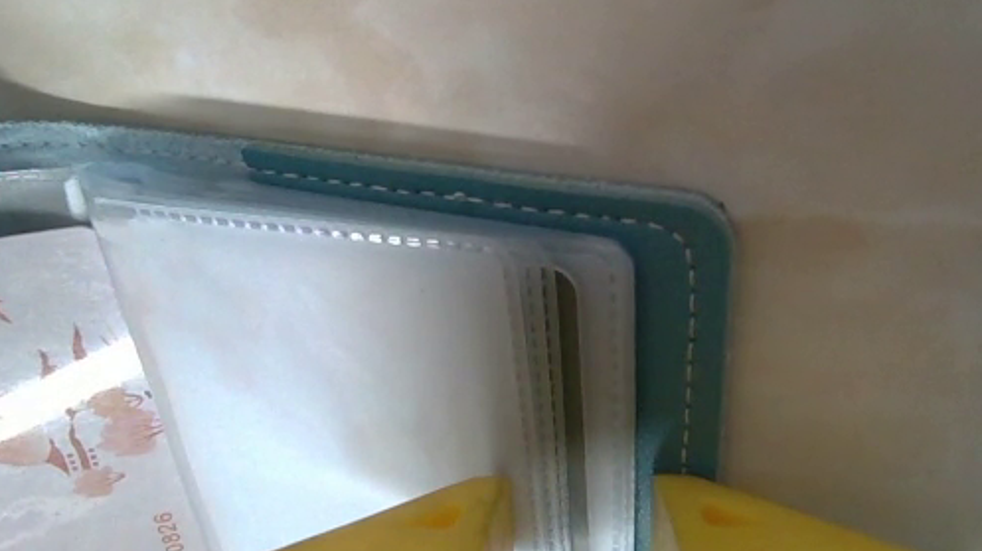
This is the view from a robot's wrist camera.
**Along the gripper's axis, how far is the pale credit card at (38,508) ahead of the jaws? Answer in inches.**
about 0.7 inches

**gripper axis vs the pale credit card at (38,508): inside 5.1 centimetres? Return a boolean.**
false

